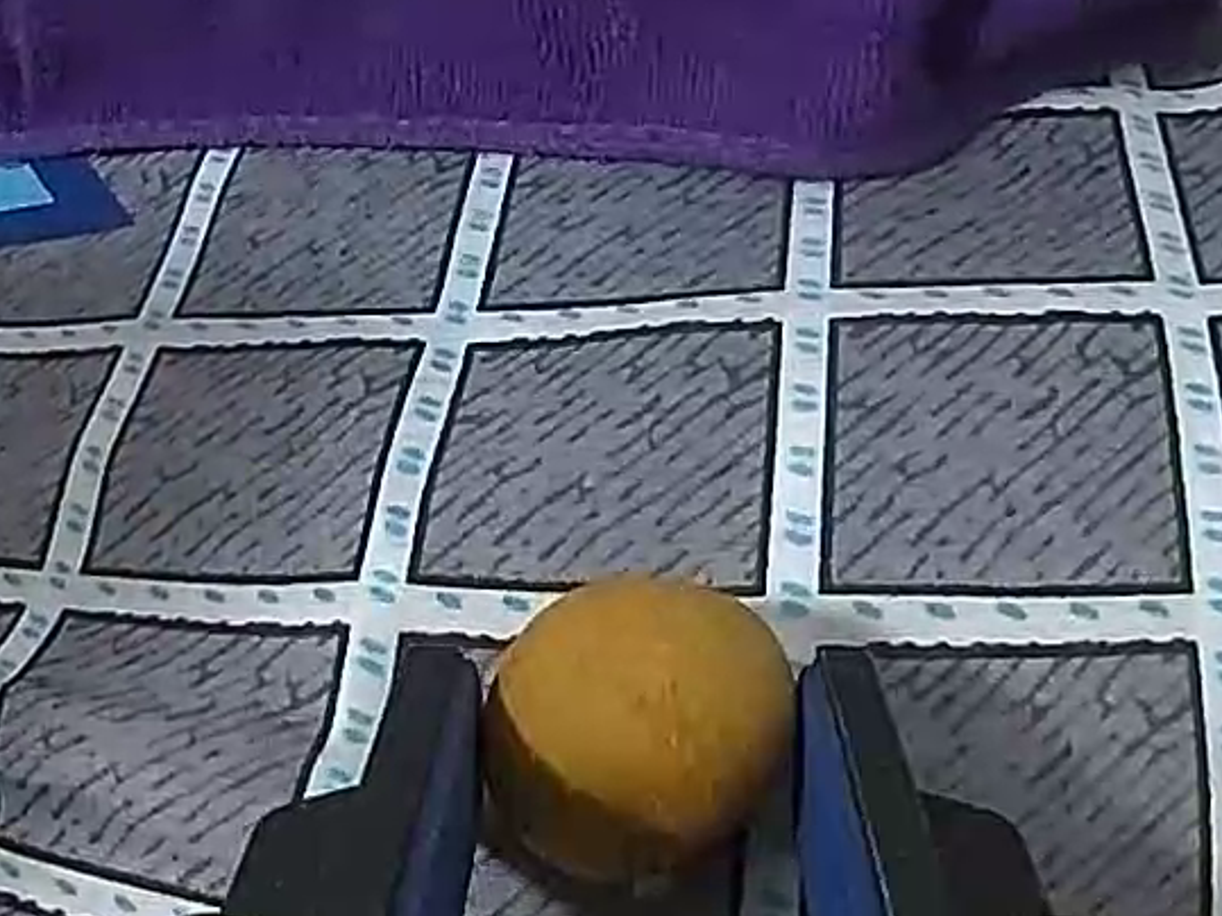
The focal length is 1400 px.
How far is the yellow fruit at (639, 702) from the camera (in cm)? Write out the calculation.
Actual size ≈ 2.7 cm
Edges: (639, 574), (639, 892)
Apparent size = 892 − 574 = 318 px
Distance = focal length × actual size ÷ apparent size = 1400 × 2.7 ÷ 318 = 11.9 cm
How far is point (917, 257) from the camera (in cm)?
16.1
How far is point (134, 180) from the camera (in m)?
0.198
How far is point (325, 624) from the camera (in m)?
0.142
